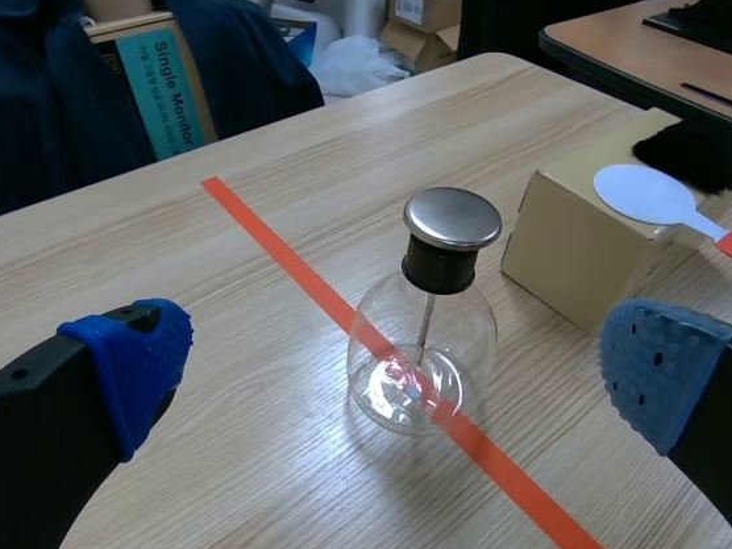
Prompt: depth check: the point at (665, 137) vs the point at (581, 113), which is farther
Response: the point at (581, 113)

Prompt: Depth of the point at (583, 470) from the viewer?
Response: 0.327 m

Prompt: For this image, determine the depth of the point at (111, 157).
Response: 0.558 m

